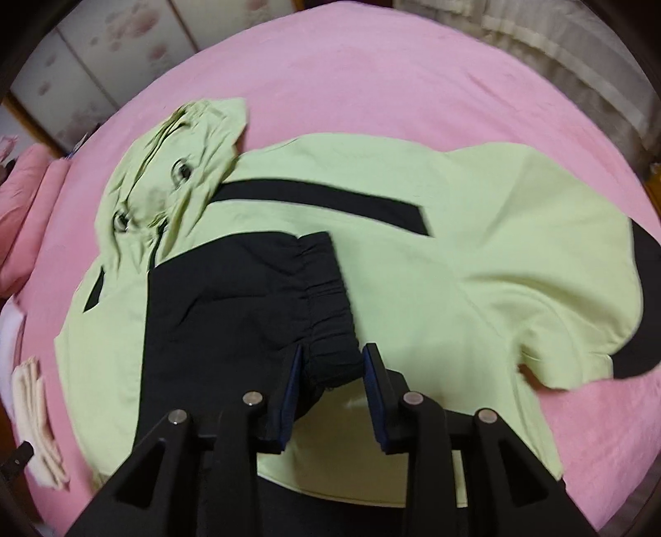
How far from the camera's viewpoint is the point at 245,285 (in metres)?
0.169

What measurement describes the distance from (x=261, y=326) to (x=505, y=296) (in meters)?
0.158

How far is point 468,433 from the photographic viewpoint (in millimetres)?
63

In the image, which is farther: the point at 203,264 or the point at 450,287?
the point at 203,264

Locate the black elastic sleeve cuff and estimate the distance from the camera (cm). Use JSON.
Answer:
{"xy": [326, 306], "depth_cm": 14.6}

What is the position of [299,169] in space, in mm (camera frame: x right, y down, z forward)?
(-28, -97, 200)

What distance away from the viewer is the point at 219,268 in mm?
177

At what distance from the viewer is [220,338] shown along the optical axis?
15.8 cm

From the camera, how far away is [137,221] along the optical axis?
22.9 cm

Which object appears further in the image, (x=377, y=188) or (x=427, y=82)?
(x=427, y=82)

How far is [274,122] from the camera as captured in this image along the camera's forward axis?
0.812 feet

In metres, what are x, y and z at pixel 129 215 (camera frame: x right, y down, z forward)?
(-0.248, -0.083, 0.229)

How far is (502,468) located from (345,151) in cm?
23.0

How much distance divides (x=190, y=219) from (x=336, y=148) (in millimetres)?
151

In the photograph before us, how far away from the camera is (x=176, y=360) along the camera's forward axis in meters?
0.158

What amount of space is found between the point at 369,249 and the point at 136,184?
312 mm

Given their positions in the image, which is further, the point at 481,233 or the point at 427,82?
the point at 427,82

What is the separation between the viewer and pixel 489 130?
0.624 feet
